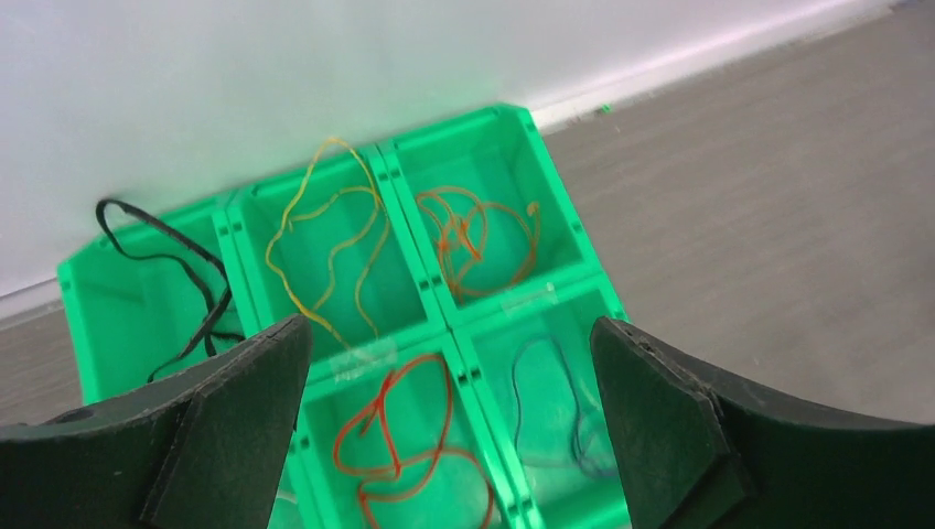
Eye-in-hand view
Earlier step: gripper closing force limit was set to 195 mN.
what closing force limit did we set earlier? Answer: The closing force limit was set to 195 mN.
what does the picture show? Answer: A tilted view past two dark gripper fingers of green bins holding cords of different colours, set against a white panel on a grey-brown surface.
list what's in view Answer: green bins, coloured cords, dark gripper fingers, grey-brown surface, white panel
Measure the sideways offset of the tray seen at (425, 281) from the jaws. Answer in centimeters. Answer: Left: 2.7 cm.
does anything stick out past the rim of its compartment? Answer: Yes, a black cord loops out over the rim at the left.
